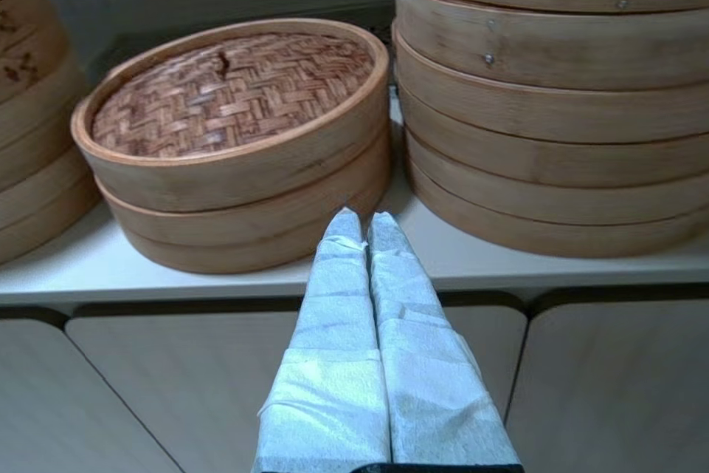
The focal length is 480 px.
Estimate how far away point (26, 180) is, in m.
0.422
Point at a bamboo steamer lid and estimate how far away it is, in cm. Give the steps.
Pixel: (230, 116)
Opposite edges: (82, 149), (386, 81)
Size in pixels = sqrt((386 - 82)^2 + (149 - 81)^2) = 312 px
Actual size ≈ 23.4 cm
Depth = focal length * actual size / size in pixels = 480 * 23.4 / 312 = 36.0 cm
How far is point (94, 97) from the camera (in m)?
0.420
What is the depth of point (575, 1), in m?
0.240
